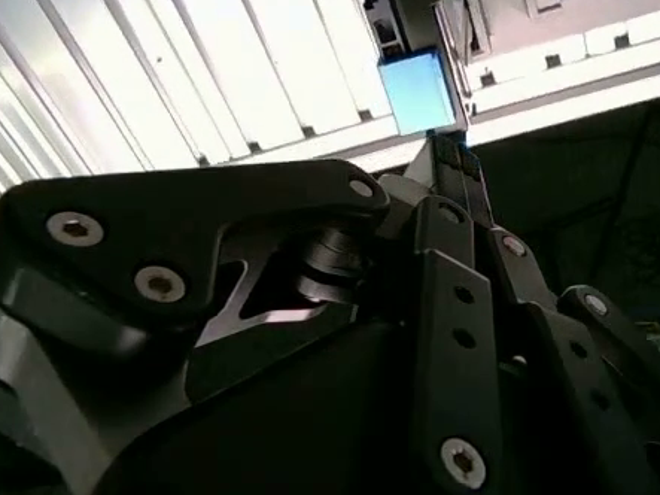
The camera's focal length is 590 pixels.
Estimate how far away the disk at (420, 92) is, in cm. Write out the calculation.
Physical span: about 2.0 cm
Endpoints: (389, 101), (447, 86)
Apparent span = sqrt((447 - 389)^2 + (101 - 86)^2) = 60 px
Distance from the camera = focal length * physical span / apparent span = 590 * 2.0 / 60 = 19.7 cm
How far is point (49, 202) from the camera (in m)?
0.074
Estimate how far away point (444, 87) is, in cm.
19.6
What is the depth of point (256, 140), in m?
0.391
